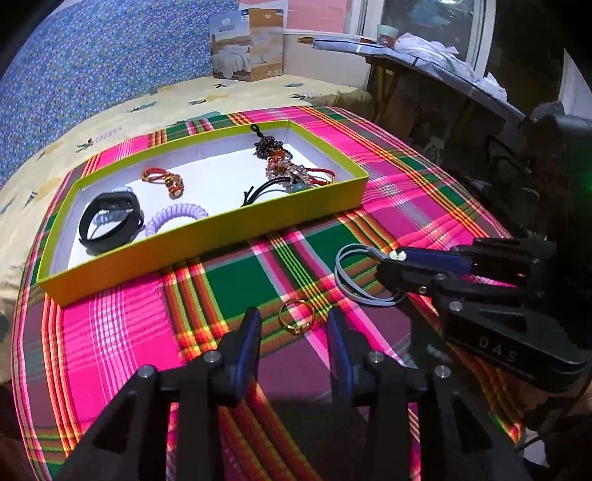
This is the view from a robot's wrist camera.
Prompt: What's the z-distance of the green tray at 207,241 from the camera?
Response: Roughly 5.5 in

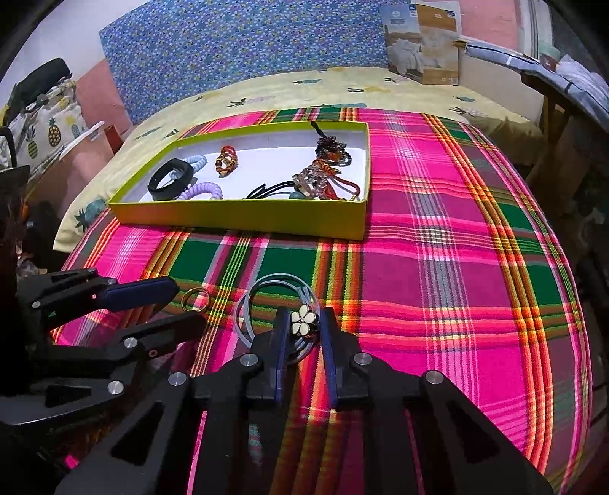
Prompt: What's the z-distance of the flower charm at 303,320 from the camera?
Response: Roughly 4.5 in

